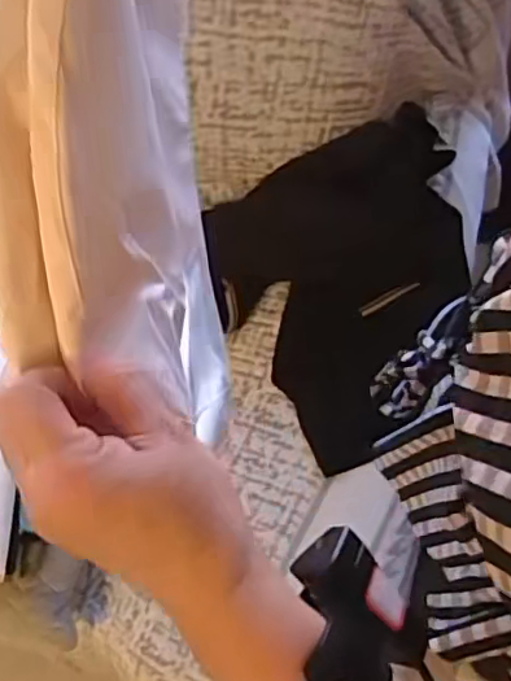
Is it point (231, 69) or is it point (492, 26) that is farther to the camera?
point (492, 26)

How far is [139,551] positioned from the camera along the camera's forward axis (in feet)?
0.89

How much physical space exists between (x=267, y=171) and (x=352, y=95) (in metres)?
0.13

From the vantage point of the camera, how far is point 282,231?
894 mm

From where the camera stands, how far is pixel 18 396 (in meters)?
0.27

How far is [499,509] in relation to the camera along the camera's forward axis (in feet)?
1.01

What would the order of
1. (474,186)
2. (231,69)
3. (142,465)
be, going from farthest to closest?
(474,186), (231,69), (142,465)

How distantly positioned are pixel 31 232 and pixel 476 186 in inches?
32.55

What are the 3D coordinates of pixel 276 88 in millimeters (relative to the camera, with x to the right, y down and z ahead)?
(24, -267, 819)

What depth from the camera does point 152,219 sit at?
1.129 feet

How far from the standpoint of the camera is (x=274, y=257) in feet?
2.94

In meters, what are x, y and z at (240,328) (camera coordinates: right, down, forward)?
(-0.018, -0.012, 0.927)

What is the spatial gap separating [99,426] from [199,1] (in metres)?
0.60

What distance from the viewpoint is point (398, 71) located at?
0.90m

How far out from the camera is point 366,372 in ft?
2.90

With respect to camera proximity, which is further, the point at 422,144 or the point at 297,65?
the point at 422,144

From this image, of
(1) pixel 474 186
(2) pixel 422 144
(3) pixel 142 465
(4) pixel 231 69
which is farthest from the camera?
(1) pixel 474 186

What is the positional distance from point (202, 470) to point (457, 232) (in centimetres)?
71.1

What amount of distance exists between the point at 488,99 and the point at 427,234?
0.876 feet

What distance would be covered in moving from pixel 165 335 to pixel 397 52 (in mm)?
647

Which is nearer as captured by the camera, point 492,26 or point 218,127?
point 218,127

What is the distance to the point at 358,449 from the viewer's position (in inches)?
33.37

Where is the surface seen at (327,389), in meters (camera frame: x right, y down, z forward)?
(0.087, 0.061, 0.879)
